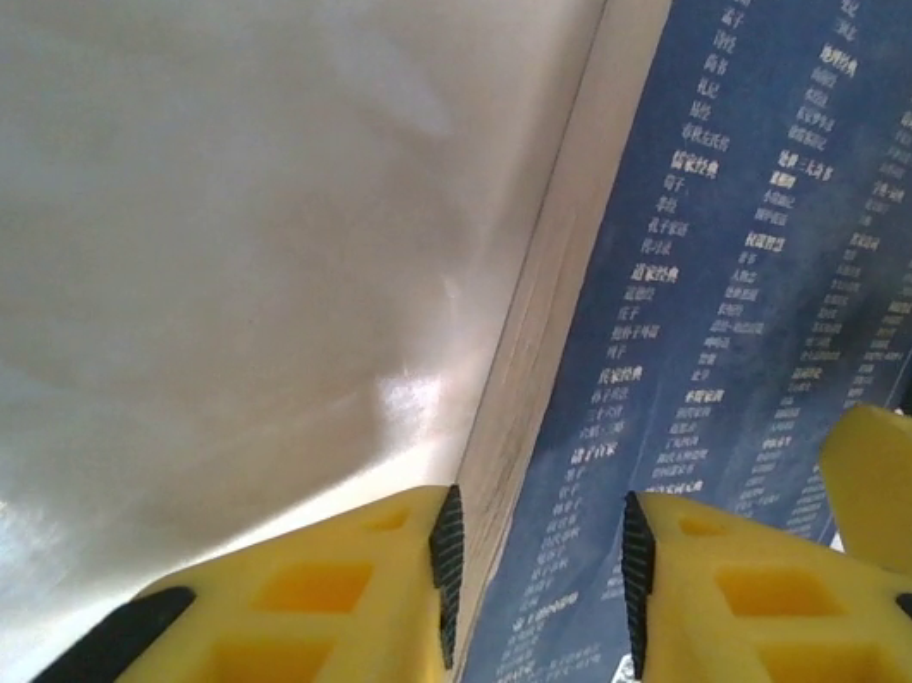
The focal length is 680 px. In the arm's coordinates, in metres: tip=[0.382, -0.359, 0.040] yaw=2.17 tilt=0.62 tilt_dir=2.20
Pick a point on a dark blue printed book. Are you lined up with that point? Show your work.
Dark blue printed book: at (775, 288)
Going straight down, the gripper lands at: (502, 478)
Error right in the picture ≈ 0.057 m
Error up in the picture ≈ 0.018 m
Picture right, in the arm's axes = (cos(yaw), sin(yaw)) = (cos(2.17), sin(2.17)) = (-0.564, 0.826)
Picture up, in the arm's axes = (-sin(yaw), cos(yaw)) = (-0.826, -0.564)
Move = error right * picture right + error up * picture up = 0.057 * (-0.564, 0.826) + 0.018 * (-0.826, -0.564) = (-0.047, 0.037) m
New position = tip + move = (0.382, -0.359) + (-0.047, 0.037) = (0.335, -0.322) m
Length of the move = sqrt((-0.047)^2 + 0.037^2) = 0.060 m
Lined up (within 0.02 m)? 0.060 >= 0.02, so no
